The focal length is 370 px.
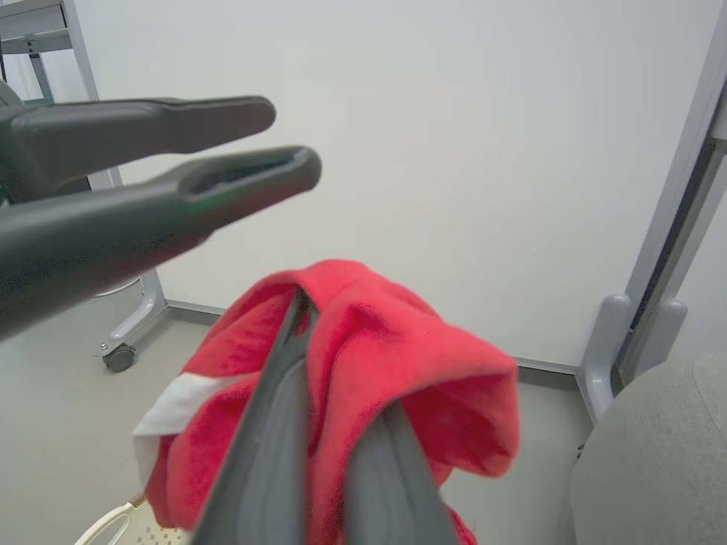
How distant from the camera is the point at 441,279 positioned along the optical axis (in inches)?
27.14

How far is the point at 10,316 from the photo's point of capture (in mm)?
53

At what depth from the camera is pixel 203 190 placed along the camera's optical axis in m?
0.064

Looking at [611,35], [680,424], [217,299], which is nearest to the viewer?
[680,424]

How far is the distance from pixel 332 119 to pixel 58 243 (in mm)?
597

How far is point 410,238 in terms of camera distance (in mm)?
664

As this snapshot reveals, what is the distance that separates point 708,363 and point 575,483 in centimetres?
20.4

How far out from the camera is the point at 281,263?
0.752 meters

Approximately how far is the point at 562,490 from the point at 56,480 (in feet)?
2.699

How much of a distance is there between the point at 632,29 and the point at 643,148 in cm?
15.1

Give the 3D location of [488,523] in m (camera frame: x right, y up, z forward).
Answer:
(0.179, -0.363, 0.543)

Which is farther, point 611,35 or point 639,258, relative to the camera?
point 639,258

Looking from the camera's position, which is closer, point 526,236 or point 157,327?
point 526,236

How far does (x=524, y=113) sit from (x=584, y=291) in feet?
1.009

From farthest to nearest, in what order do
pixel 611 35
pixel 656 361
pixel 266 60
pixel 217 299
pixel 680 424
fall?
pixel 217 299, pixel 656 361, pixel 266 60, pixel 611 35, pixel 680 424

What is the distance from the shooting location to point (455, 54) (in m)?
0.517

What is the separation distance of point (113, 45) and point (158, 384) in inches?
26.37

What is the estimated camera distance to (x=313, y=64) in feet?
1.847

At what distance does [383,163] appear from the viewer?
2.007ft

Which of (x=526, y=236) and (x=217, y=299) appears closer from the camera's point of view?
(x=526, y=236)

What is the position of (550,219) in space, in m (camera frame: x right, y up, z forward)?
(0.287, 0.082, 0.595)

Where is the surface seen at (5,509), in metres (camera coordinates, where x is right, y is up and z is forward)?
(-0.571, -0.381, 0.514)

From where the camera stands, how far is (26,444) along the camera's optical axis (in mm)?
615
